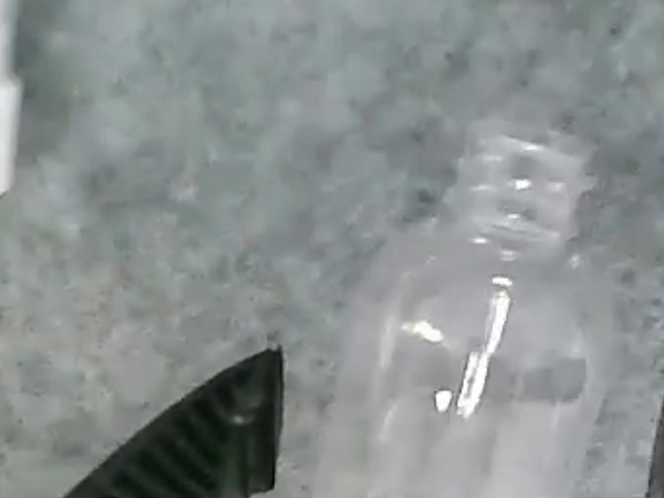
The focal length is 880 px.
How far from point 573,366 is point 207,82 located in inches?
3.29

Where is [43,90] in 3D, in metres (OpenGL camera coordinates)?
(-0.046, 0.026, -0.145)

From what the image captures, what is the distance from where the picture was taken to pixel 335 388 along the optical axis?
161mm

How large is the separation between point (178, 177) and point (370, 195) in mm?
33

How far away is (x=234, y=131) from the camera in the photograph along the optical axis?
147 mm

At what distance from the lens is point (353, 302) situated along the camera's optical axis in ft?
0.518

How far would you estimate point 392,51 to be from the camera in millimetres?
142

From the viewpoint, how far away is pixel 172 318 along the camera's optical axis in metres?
0.161

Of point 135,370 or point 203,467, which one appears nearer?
point 203,467

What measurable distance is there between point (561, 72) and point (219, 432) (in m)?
0.080

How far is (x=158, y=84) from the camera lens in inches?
5.69

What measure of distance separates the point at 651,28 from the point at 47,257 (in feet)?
0.359

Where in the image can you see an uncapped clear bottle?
(497, 263)

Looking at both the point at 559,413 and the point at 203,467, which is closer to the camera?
the point at 203,467

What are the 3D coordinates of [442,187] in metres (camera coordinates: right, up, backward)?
(0.019, 0.011, -0.150)

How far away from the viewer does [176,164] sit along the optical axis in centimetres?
14.9

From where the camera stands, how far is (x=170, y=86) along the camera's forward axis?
145 mm
